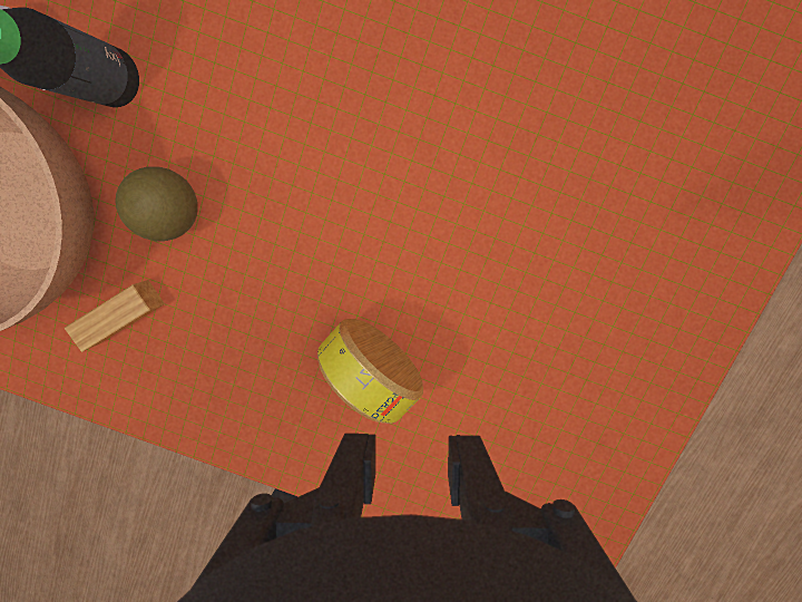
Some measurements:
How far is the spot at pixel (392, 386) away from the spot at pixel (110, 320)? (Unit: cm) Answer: 25.0
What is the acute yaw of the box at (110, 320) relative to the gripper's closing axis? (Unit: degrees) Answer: 30
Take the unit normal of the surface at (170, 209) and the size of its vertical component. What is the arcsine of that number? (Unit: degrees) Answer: 42
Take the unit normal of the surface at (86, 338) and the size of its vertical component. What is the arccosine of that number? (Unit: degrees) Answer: 0
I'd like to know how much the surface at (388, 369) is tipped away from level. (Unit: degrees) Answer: 90
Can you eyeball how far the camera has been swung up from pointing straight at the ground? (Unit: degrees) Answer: 14
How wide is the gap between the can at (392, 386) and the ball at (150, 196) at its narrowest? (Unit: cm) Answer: 13.8
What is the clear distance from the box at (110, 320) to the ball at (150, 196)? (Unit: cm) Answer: 4.5
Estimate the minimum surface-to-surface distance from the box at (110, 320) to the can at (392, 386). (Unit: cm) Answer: 14.9
